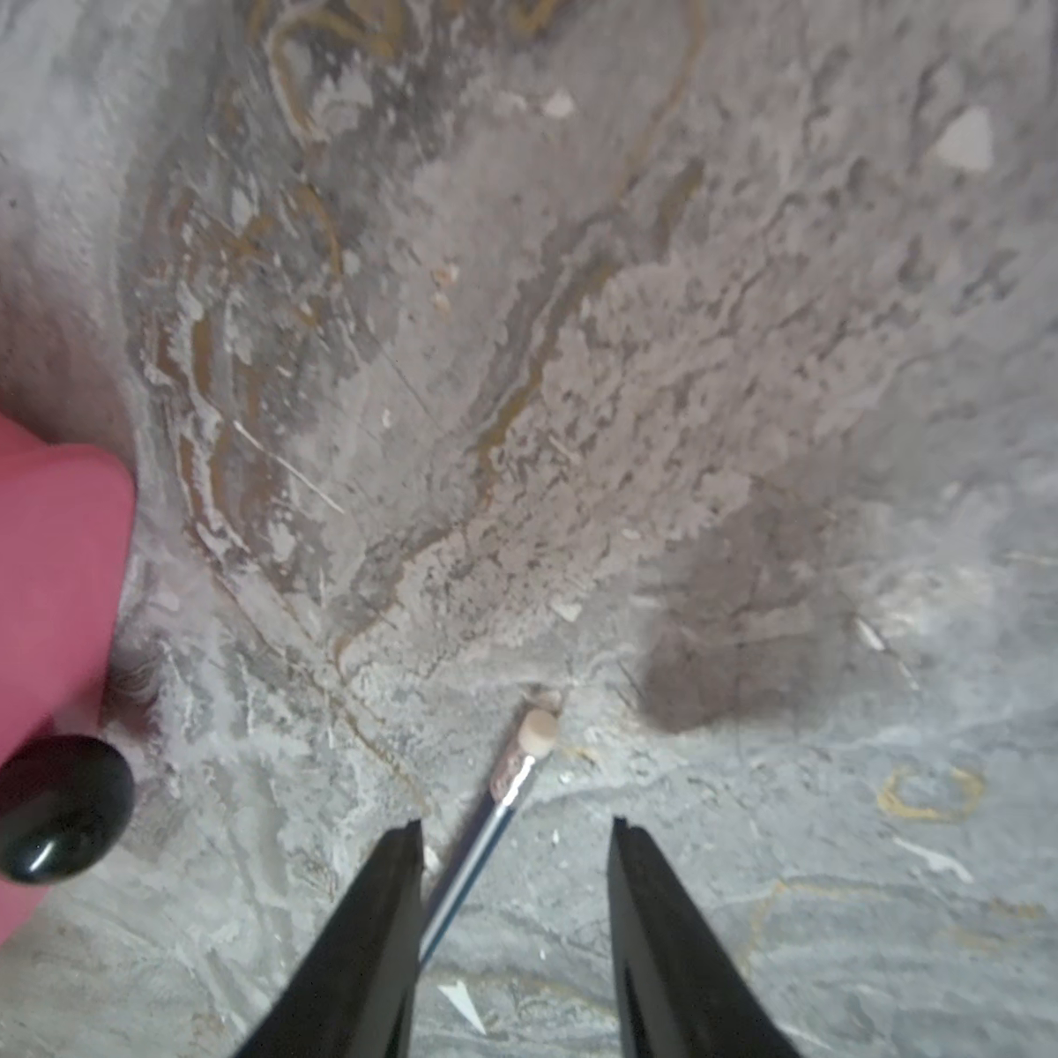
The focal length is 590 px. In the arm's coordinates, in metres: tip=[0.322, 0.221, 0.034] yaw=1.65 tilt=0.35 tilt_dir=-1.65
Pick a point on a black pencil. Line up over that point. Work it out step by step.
Black pencil: at (508, 795)
Where the gripper would land: (567, 748)
Error right in the picture: about -0.012 m
Error up in the picture: about -0.016 m
Picture right, in the arm's axes = (cos(yaw), sin(yaw)) = (cos(1.65), sin(1.65)) = (-0.079, 0.997)
Picture up, in the arm's axes = (-sin(yaw), cos(yaw)) = (-0.997, -0.079)
Move = error right * picture right + error up * picture up = -0.012 * (-0.079, 0.997) + (-0.016) * (-0.997, -0.079) = (0.017, -0.011) m
Goal = tip + move = (0.322, 0.221) + (0.017, -0.011) = (0.339, 0.210) m
Length of the move = sqrt(0.017^2 + (-0.011)^2) = 0.02025 m
Lined up before moving (within 0.02 m)? 0.02025 >= 0.02, so no
